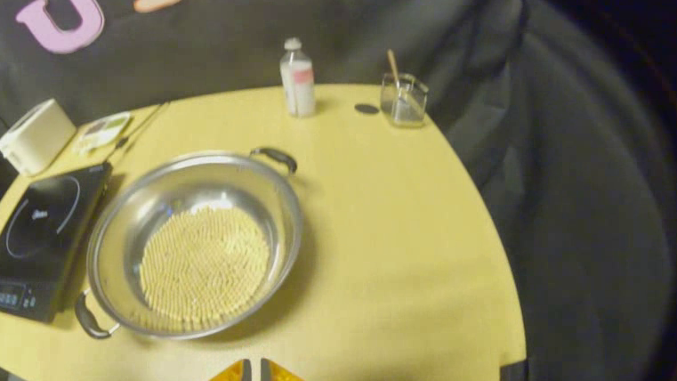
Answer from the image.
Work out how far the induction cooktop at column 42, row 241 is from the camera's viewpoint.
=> roughly 268mm
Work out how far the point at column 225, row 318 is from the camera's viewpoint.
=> roughly 270mm
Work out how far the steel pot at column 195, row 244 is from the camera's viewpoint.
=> roughly 345mm
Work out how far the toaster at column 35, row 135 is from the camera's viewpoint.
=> roughly 418mm
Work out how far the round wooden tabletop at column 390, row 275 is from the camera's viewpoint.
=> roughly 340mm
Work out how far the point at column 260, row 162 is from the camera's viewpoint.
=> roughly 362mm
